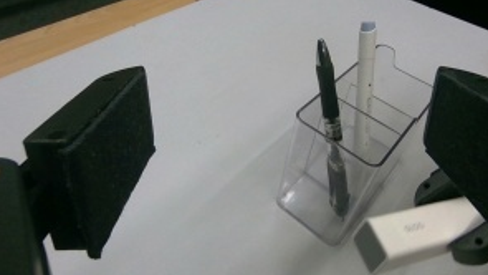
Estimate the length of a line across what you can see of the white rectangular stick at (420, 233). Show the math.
Real span ≈ 2.3 cm
Edges: (412, 207), (428, 257)
Span in pixels = √((428 − 412)² + (257 − 207)²) = 52 px
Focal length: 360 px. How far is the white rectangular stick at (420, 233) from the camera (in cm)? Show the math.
Distance from the camera = focal length × real span ÷ span in pixels = 360 × 2.3 ÷ 52 = 15.9 cm
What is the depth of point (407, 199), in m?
0.317
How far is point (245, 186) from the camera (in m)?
0.310
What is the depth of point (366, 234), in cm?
16.2
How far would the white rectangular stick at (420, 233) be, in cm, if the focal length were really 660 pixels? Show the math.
Distance from the camera = focal length × real span ÷ span in pixels = 660 × 2.3 ÷ 52 = 29.2 cm
